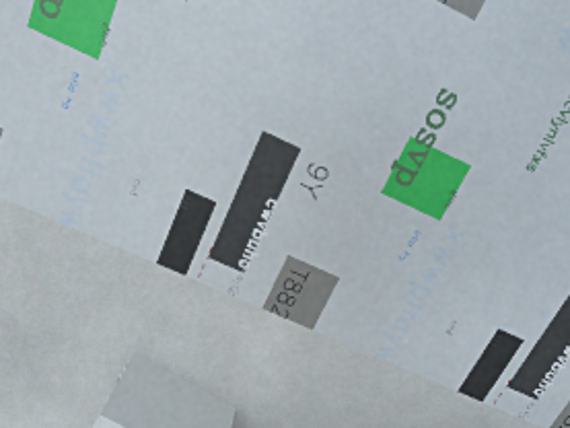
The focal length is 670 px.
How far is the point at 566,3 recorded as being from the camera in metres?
0.179

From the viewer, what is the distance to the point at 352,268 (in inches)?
8.01

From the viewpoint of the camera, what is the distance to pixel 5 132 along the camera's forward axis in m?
0.198

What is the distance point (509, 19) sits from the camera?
0.181m

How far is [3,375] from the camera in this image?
0.222 meters
